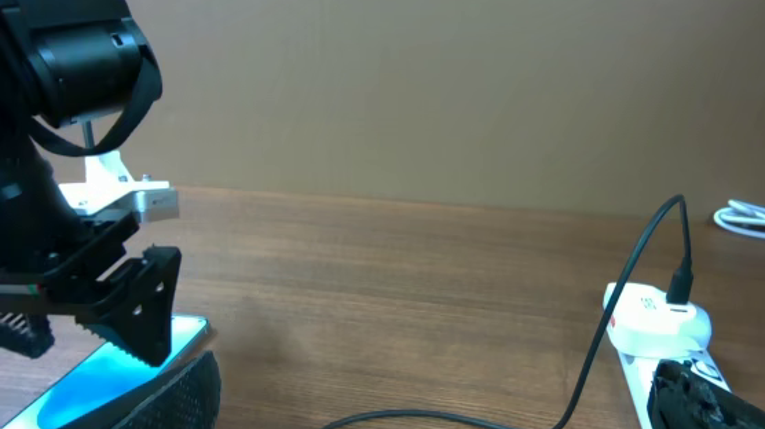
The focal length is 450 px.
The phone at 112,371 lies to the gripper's left.
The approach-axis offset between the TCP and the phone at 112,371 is 178 mm.
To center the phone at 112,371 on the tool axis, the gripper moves 243 mm to the left and 170 mm down.
